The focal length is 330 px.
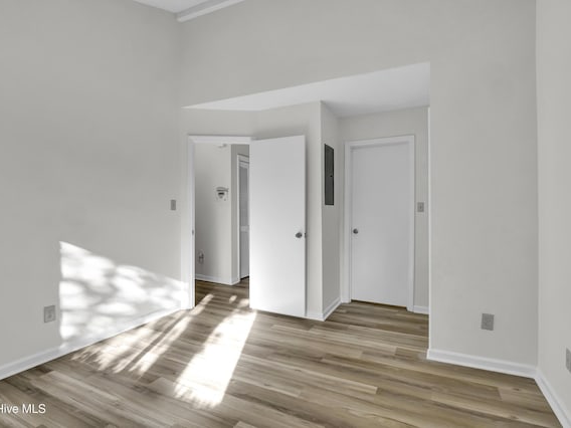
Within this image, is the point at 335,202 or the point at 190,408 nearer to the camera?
the point at 190,408

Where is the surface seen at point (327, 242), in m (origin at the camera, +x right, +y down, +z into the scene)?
(0.47, 0.32, 3.78)

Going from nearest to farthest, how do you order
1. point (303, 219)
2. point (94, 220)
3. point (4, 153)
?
point (4, 153), point (94, 220), point (303, 219)

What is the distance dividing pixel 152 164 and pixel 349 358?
8.95 feet

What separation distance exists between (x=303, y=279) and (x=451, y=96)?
7.29 feet

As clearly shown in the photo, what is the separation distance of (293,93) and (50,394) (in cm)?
316

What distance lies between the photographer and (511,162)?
2475mm

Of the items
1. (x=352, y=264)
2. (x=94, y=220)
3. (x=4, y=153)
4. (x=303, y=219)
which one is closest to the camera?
(x=4, y=153)

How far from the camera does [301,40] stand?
3.16 metres

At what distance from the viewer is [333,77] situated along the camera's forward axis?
3.02 m

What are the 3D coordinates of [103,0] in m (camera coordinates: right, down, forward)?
(-1.70, -1.99, 3.07)

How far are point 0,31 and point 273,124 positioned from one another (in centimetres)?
246

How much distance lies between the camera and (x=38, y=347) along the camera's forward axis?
2.59m

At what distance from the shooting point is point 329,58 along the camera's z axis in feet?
9.96

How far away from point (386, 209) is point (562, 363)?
2.42 m

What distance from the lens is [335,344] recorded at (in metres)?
3.05

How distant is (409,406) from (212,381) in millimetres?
1315

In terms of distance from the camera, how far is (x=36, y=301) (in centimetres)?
258

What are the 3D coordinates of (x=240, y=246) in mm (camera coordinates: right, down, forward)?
(-738, 536, 5480)

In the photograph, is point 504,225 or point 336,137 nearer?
point 504,225

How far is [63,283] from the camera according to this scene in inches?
108

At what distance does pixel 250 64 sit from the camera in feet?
11.2

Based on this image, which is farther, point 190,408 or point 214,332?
point 214,332
